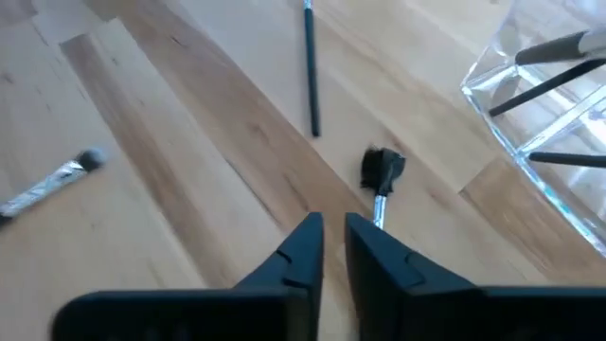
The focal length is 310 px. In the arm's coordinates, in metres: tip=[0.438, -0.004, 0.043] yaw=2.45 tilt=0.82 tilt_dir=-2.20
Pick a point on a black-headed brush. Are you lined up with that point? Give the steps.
Black-headed brush: pixel (381, 170)
Spot straight below the gripper: (336, 252)
Offset right in the picture: about 0.027 m
Offset up in the picture: about 0.043 m
Picture right, in the arm's axes = (cos(yaw), sin(yaw)) = (cos(2.45), sin(2.45)) = (-0.770, 0.638)
Picture up, in the arm's axes = (-sin(yaw), cos(yaw)) = (-0.638, -0.770)
Move = offset right * picture right + offset up * picture up = 0.027 * (-0.770, 0.638) + 0.043 * (-0.638, -0.770) = (-0.048, -0.016) m
New position = tip + move = (0.438, -0.004) + (-0.048, -0.016) = (0.390, -0.020) m
Distance to move = sqrt((-0.048)^2 + (-0.016)^2) = 0.051 m
Lined up (within 0.02 m)? 0.051 >= 0.02, so no
